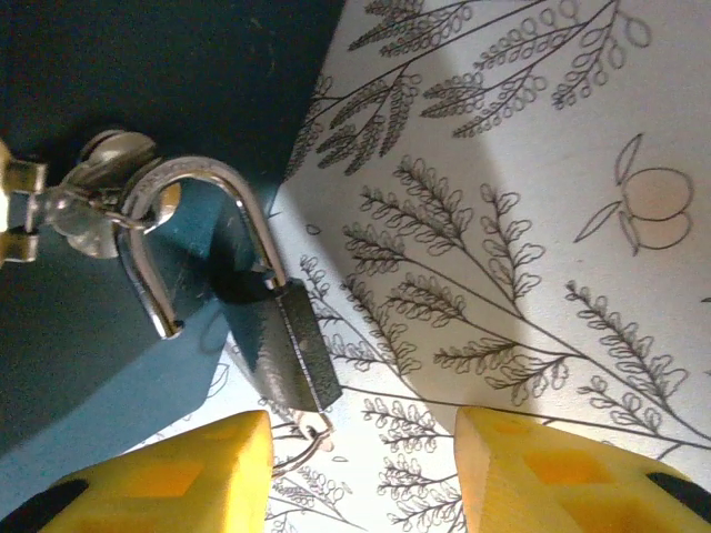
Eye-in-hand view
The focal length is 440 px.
So is the spot at pixel (452, 390) further from the camera than 20cm, would you say? Return a boolean.
Answer:
False
depth of the spot at pixel (399, 435)
Use cm. No need to be exact.
Answer:
10cm.
What's the range from the camera to the spot at pixel (307, 18) (cm)? No need to be exact.
Answer:
Looks like 9cm.
What distance is there between the spot at pixel (399, 435) and the spot at pixel (441, 44) (cm)? No need to be exact.
Answer:
It comes to 9cm.
At what distance from the camera does the spot at pixel (552, 68) appear (cm)? No need to be exact.
Answer:
Roughly 7cm.
How far away does the spot at pixel (441, 44) sit from the point where this was shot (cm)? No need to be exact.
Answer:
About 8cm.
Calculate the distance from the spot at pixel (452, 390) to the spot at pixel (552, 68). Use cm. No need to be exact.
Answer:
That's roughly 7cm.
Estimate how far the spot at pixel (307, 18) lies from the spot at pixel (436, 205) in the physical scene. Use cm. No need to be exact.
Answer:
About 5cm.
